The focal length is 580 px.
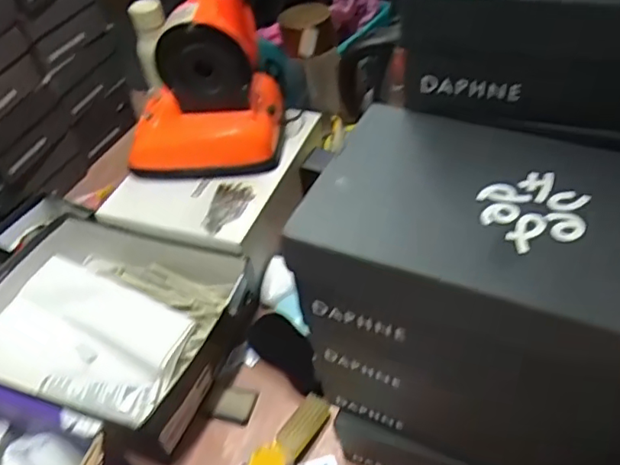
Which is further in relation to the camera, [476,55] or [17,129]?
[17,129]

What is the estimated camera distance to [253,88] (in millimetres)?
825

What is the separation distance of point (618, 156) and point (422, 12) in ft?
0.564

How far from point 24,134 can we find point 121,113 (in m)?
0.209

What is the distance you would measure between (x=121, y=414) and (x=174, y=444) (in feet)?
0.273

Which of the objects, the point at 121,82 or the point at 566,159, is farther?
the point at 121,82

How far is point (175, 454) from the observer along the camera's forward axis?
0.671 metres

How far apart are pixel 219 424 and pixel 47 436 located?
0.193 metres

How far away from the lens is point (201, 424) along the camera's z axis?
69.6cm

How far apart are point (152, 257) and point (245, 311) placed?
0.569 ft

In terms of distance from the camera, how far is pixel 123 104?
1079 millimetres

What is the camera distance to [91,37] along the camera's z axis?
100.5cm

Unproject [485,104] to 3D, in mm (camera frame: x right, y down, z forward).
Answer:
(135, -98, 445)

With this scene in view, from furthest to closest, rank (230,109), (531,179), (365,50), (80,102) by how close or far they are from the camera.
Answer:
(80,102)
(365,50)
(230,109)
(531,179)

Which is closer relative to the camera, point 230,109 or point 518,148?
point 518,148

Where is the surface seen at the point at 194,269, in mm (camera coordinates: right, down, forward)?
(-161, 53, 825)

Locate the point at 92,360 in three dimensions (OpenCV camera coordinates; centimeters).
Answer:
(-27.4, 16.3, 75.1)

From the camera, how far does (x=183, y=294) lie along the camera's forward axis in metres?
0.801

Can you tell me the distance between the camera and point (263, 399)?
71.5cm

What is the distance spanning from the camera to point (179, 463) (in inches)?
26.18

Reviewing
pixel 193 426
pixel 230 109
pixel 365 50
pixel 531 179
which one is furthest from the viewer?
pixel 365 50

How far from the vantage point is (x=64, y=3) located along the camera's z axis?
0.917 m

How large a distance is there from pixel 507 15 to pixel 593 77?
7.4cm
